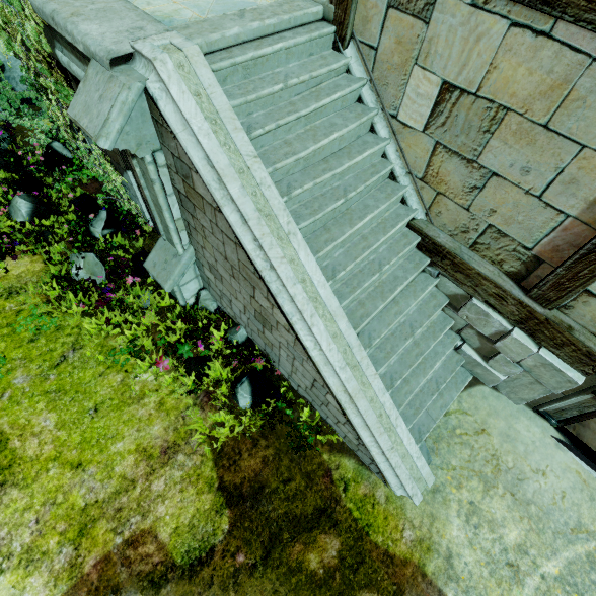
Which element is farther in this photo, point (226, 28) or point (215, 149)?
point (226, 28)

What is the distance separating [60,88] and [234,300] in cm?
437

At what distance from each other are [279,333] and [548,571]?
477 cm

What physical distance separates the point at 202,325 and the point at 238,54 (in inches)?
154

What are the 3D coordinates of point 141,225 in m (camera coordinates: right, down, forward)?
(-3.30, -1.52, 6.87)

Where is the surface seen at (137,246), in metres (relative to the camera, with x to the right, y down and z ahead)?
(-3.29, -1.04, 6.66)

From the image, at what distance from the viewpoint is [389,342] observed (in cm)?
459

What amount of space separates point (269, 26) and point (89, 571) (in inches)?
266

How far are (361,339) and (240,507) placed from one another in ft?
9.23

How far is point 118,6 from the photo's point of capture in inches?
139

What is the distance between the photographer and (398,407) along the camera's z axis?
4.56 m

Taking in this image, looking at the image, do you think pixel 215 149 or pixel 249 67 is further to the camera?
pixel 249 67

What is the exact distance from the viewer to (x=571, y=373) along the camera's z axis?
163 inches

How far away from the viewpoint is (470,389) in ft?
17.6

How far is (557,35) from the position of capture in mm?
2805

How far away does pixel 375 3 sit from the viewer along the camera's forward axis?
370 cm

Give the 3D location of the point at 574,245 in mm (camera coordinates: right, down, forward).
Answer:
(3063, -576, 3597)

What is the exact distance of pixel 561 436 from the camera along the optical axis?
16.6ft

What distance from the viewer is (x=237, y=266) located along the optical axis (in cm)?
395

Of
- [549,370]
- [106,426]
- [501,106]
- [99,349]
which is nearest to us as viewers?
[501,106]

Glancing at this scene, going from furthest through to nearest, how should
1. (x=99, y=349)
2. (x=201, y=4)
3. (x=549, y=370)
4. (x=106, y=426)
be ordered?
(x=99, y=349) > (x=106, y=426) > (x=549, y=370) > (x=201, y=4)

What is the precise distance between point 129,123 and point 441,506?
610 centimetres

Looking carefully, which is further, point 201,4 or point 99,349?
point 99,349
